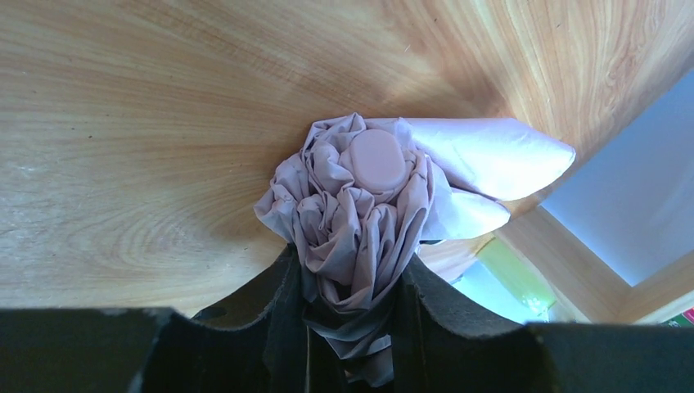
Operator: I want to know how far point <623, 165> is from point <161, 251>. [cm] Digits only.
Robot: 75.0
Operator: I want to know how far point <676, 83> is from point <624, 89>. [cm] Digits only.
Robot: 33.7
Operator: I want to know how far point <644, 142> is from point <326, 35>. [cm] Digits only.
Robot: 73.2
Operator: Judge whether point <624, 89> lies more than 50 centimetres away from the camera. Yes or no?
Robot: no
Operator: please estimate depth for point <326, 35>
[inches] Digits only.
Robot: 3.6
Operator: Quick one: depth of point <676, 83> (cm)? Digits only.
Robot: 57.8
